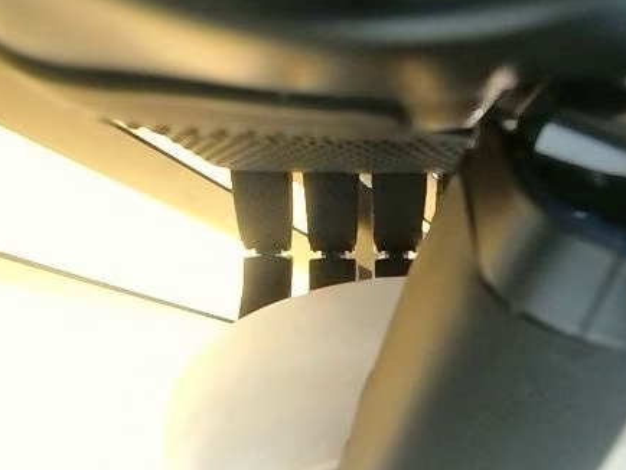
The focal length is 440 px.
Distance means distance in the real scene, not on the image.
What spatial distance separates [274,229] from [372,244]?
33 mm

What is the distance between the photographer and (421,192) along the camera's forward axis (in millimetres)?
128

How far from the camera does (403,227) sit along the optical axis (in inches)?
5.29

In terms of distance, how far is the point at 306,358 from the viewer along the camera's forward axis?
0.099 metres

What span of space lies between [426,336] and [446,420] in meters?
0.013

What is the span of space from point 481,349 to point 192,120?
5.2cm

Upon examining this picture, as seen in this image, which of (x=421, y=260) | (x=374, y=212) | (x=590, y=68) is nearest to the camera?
(x=590, y=68)

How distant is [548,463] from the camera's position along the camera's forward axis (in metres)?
0.061

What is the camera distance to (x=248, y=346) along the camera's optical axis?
10.9 centimetres

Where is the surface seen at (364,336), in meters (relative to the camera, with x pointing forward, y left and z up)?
(0.094, -0.011, -0.022)

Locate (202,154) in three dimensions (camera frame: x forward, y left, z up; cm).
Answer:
(8.2, 1.8, 1.3)

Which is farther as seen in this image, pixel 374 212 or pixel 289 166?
pixel 374 212

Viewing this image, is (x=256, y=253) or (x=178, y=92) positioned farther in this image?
(x=256, y=253)

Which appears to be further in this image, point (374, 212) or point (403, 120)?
point (374, 212)

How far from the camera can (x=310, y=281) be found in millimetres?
149

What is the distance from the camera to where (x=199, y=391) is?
0.115 m

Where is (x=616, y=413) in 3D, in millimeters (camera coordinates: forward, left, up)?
(56, -44, -26)

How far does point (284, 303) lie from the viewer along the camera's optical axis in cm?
10.8

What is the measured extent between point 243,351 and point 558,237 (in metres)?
0.081

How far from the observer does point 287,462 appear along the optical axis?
99 millimetres

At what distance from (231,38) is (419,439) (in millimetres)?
60

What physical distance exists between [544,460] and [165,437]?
10.2cm

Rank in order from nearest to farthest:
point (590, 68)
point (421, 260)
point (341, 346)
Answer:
1. point (590, 68)
2. point (421, 260)
3. point (341, 346)
